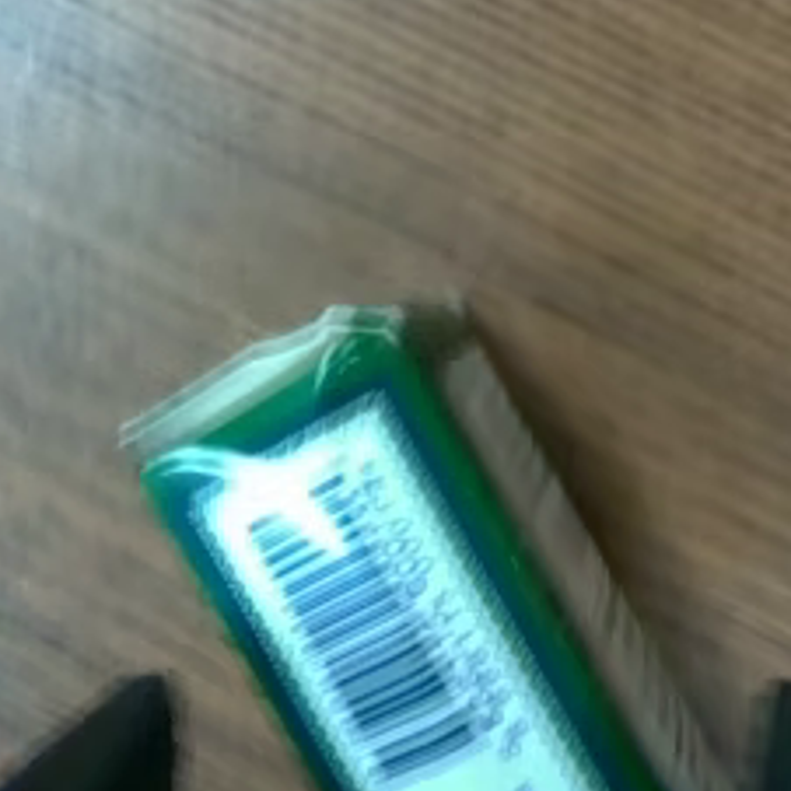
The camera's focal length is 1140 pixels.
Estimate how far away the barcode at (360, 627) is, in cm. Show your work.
Actual size ≈ 2.0 cm
Edges: (319, 546), (430, 765)
Size in the image = √((430 - 319)² + (765 - 546)²) = 246 px
Distance = focal length · actual size / size in the image = 1140 · 2.0 / 246 = 9.3 cm
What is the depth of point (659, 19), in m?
0.12
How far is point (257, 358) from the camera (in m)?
0.12
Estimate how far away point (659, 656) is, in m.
0.12
